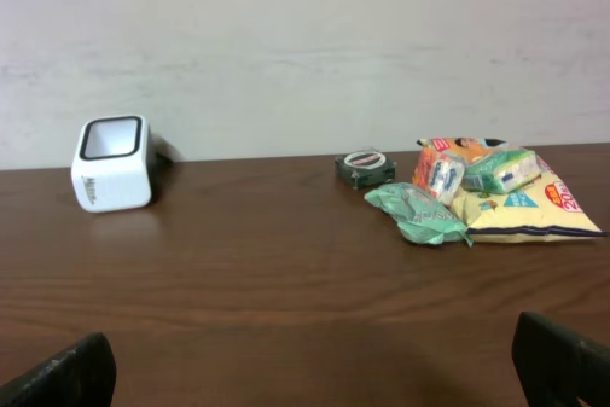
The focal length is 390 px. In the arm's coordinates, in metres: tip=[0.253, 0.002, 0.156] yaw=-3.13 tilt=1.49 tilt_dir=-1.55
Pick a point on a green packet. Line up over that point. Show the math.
Green packet: at (417, 213)
Spot straight below the gripper: below the image
Gap right in the image ≈ 0.111 m
Gap up in the image ≈ 0.286 m
Image right, in the arm's axes = (cos(yaw), sin(yaw)) = (cos(-3.13), sin(-3.13)) = (-1.000, -0.012)
Image up, in the arm's axes = (-sin(yaw), cos(yaw)) = (0.012, -1.000)
Move = gap right × image right + gap up × image up = 0.111 × (-1.000, -0.012) + 0.286 × (0.012, -1.000) = (-0.108, -0.287) m
Target = tip + move = (0.253, 0.002) + (-0.108, -0.287) = (0.145, -0.285) m
Length of the move = √((-0.108)² + (-0.287)²) = 0.307 m
Lined up before the move (within 0.02 m)? 0.307 ≥ 0.02, so no
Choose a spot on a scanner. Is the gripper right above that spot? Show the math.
Scanner: at (112, 163)
Spot straight below the gripper: below the image
Gap right in the image ≈ -0.227 m
Gap up in the image ≈ 0.359 m
Image right, in the arm's axes = (cos(yaw), sin(yaw)) = (cos(-3.13), sin(-3.13)) = (-1.000, -0.012)
Image up, in the arm's axes = (-sin(yaw), cos(yaw)) = (0.012, -1.000)
Move = gap right × image right + gap up × image up = -0.227 × (-1.000, -0.012) + 0.359 × (0.012, -1.000) = (0.231, -0.356) m
Target = tip + move = (0.253, 0.002) + (0.231, -0.356) = (0.484, -0.354) m
Length of the move = √(0.231² + (-0.356)²) = 0.424 m
Lined up (within 0.02 m)? 0.424 ≥ 0.02, so no
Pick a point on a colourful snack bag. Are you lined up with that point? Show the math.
Colourful snack bag: at (511, 199)
Spot straight below the gripper: below the image
Gap right in the image ≈ 0.199 m
Gap up in the image ≈ 0.277 m
Image right, in the arm's axes = (cos(yaw), sin(yaw)) = (cos(-3.13), sin(-3.13)) = (-1.000, -0.012)
Image up, in the arm's axes = (-sin(yaw), cos(yaw)) = (0.012, -1.000)
Move = gap right × image right + gap up × image up = 0.199 × (-1.000, -0.012) + 0.277 × (0.012, -1.000) = (-0.196, -0.279) m
Target = tip + move = (0.253, 0.002) + (-0.196, -0.279) = (0.057, -0.277) m
Length of the move = √((-0.196)² + (-0.279)²) = 0.341 m
Lined up (within 0.02 m)? 0.341 ≥ 0.02, so no
